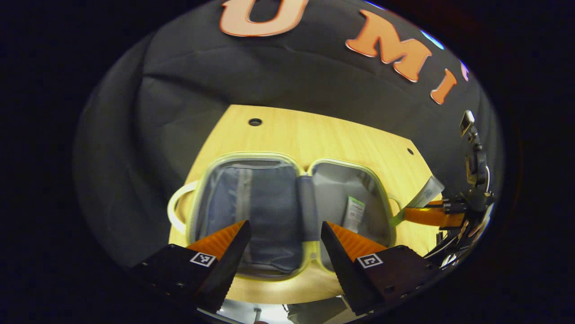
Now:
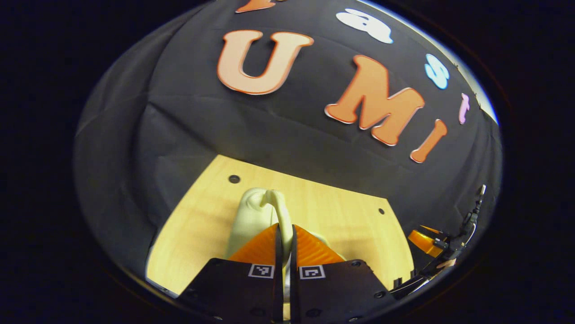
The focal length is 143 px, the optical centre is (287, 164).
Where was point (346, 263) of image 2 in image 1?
on the gripper
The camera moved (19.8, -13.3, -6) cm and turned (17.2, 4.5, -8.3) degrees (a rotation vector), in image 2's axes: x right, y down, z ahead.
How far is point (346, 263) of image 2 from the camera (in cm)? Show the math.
In image 1: it moves with the camera, so can't triangulate
Estimated depth ≈ 6.4 cm
